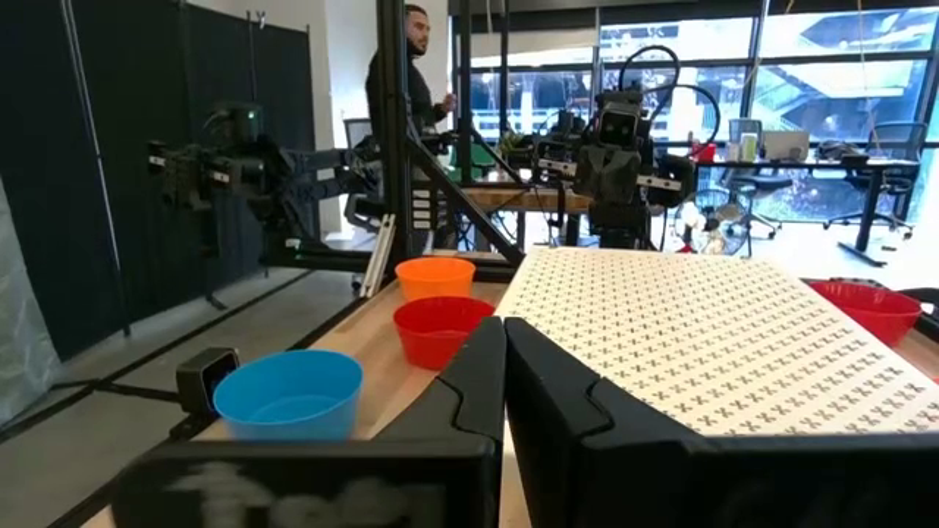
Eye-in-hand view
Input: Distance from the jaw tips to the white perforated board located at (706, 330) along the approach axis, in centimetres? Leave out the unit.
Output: 14.6
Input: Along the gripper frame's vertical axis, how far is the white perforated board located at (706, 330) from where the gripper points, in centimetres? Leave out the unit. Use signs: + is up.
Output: -7.7
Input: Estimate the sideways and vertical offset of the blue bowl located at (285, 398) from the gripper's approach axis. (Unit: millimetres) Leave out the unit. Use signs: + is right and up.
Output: [-179, -215]
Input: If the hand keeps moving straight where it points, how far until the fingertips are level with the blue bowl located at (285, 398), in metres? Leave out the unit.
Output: 0.270
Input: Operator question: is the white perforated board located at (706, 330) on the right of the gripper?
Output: yes
